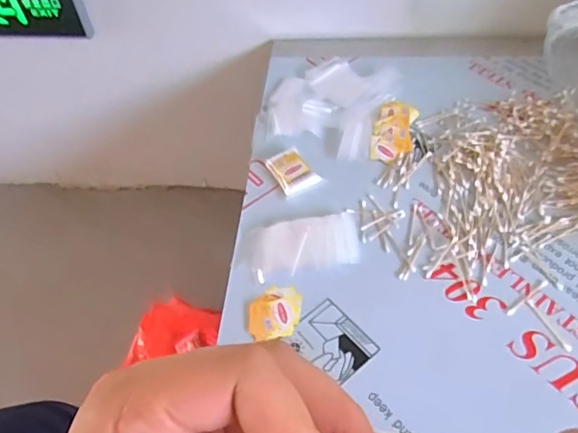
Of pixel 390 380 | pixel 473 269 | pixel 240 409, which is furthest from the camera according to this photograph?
pixel 473 269

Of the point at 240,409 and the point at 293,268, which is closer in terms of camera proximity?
the point at 240,409

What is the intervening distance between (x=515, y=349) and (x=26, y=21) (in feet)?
3.52

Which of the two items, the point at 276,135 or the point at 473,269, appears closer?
the point at 473,269

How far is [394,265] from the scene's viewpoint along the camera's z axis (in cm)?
67.7

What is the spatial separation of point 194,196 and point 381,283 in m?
0.84

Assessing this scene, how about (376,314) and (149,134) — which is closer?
(376,314)

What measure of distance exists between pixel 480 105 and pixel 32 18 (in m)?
0.89

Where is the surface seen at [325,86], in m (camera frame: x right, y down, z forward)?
(0.063, -0.226, 0.898)

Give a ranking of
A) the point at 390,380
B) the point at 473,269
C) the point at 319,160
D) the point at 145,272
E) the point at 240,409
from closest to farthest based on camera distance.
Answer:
the point at 240,409, the point at 390,380, the point at 473,269, the point at 319,160, the point at 145,272

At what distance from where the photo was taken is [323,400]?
149 millimetres

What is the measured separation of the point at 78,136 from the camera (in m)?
1.37

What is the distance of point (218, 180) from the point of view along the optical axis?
1.41 meters

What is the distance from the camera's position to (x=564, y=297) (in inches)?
25.00

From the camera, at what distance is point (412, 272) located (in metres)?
0.67

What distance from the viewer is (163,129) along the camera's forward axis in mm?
1315

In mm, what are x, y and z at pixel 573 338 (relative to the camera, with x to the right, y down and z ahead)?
(332, 143, 602)

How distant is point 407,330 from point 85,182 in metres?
1.13

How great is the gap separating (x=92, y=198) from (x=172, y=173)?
21.9 cm

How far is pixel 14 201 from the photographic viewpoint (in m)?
1.38

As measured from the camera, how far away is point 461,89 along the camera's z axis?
0.90 metres

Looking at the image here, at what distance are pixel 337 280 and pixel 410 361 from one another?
0.13m

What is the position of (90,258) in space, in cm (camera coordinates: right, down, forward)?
(-49.7, 10.5, 129.4)
